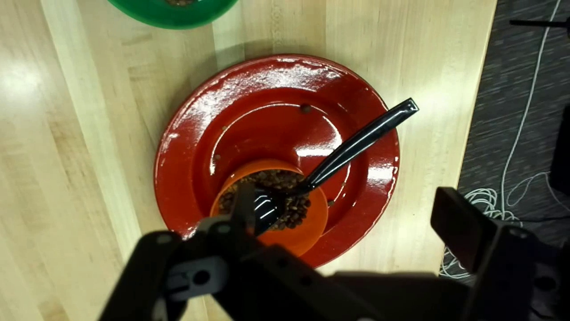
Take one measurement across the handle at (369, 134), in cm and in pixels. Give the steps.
True size ≈ 13.5 cm
Endpoints: (293, 193), (413, 101)
Apparent size = √((413 − 293)² + (193 − 101)²) = 151 px
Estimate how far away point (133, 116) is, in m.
0.31
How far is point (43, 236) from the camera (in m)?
0.34
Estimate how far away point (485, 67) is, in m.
1.46
